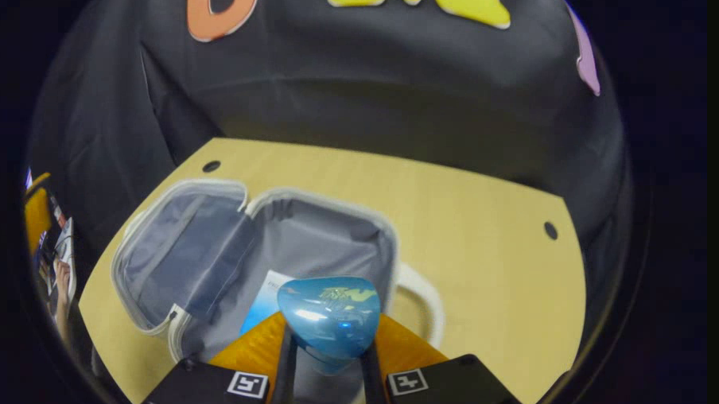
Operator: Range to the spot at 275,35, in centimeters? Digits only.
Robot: 41.6
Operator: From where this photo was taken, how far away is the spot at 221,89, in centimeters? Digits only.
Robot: 48.0
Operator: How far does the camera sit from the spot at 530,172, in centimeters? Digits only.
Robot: 56.1
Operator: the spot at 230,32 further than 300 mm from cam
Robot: Yes.
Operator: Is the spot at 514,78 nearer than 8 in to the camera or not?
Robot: No.
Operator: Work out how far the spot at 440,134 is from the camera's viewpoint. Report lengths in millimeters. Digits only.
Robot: 564
